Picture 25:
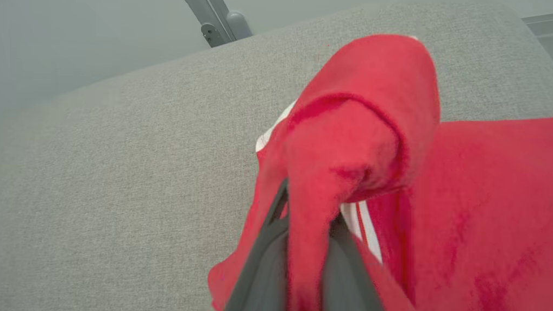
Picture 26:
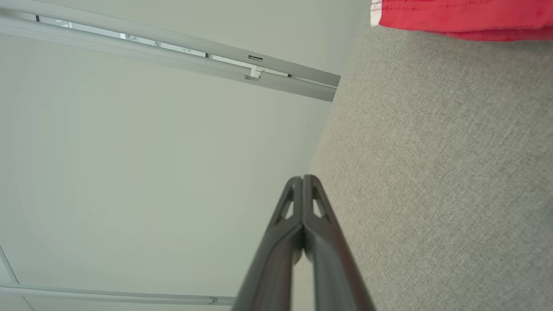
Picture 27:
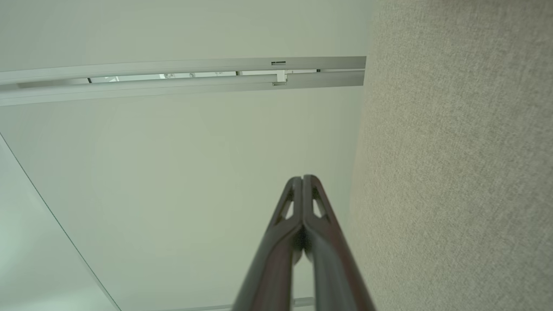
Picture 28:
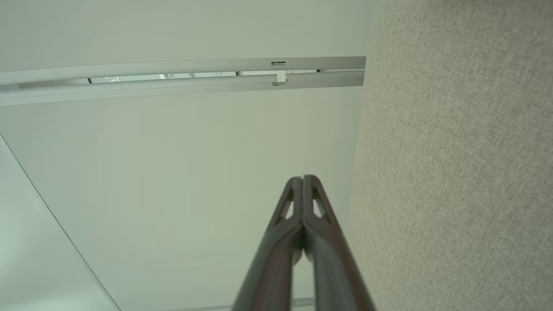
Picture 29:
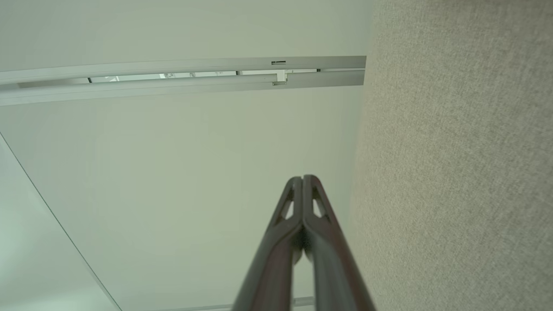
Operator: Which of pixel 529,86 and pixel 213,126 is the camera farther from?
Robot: pixel 213,126
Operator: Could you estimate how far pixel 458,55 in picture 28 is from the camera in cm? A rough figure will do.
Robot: 19
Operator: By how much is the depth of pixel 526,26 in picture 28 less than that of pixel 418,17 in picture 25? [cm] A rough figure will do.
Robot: 17
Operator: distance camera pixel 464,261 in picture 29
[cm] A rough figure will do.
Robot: 18
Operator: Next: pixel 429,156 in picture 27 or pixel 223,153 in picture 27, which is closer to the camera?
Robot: pixel 429,156 in picture 27
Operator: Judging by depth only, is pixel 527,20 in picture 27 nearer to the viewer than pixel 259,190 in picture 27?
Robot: Yes.
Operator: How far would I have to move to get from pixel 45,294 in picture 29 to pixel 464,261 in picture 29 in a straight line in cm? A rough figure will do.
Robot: 116
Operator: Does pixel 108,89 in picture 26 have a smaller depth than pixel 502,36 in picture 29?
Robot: No.
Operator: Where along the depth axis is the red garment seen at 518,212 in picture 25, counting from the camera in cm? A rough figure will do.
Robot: 16
